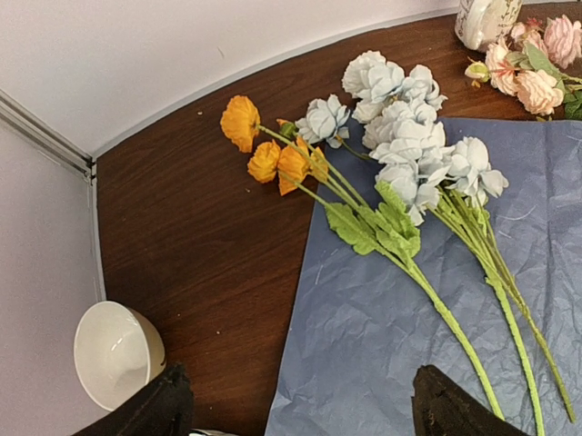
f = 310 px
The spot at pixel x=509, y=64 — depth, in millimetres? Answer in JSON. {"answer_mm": 288}
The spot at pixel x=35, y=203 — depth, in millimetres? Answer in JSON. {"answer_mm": 333}
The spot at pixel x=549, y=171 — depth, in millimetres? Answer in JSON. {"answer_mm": 268}
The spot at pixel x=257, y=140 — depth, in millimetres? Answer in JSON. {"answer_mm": 367}
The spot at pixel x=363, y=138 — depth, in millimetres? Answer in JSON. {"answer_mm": 326}
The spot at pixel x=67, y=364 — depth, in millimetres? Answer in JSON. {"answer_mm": 285}
